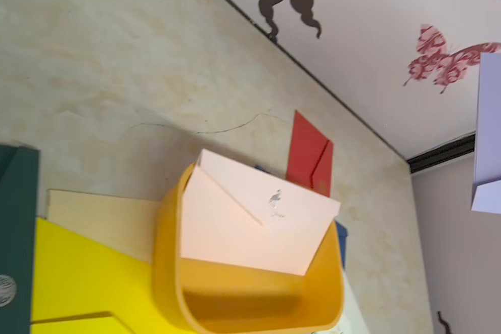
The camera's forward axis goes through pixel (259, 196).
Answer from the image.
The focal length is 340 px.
Determine the vector, in centimeters, from the camera's origin to the pink envelope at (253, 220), with components along x right, y down, z forward.
=> [-1.3, 3.3, 37.3]
